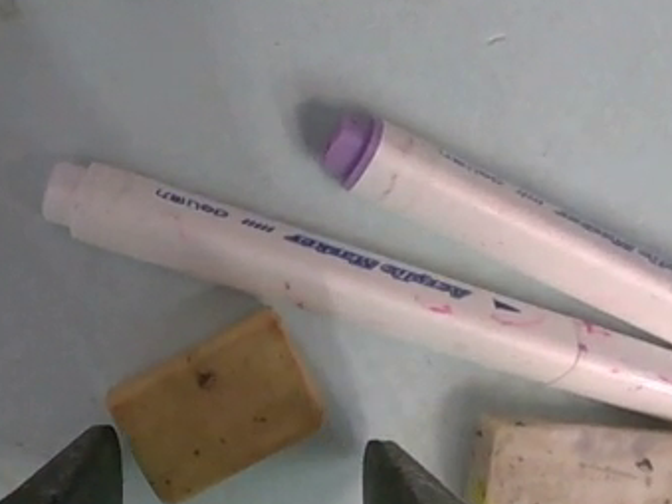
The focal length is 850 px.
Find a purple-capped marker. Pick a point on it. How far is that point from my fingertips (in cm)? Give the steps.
Where the fingertips would meet: pixel (237, 460), depth ~ 14.9 cm
Purple-capped marker: pixel (385, 161), depth ~ 13.8 cm
Ahead = object depth - fingertip depth = 13.8 - 14.9 = -1.1 cm
Right of the fingertips ~ 2.4 cm
Down from the fingertips ~ -5.0 cm
Total distance = sqrt(ahead**2 + right**2 + down**2) = sqrt((-1.1)**2 + 2.4**2 + (-5.0)**2) = 5.7 cm
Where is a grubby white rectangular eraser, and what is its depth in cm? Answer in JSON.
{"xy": [571, 483], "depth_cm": 14.9}
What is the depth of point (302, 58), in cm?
14.5
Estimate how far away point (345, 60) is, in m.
0.145
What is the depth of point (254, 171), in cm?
14.7
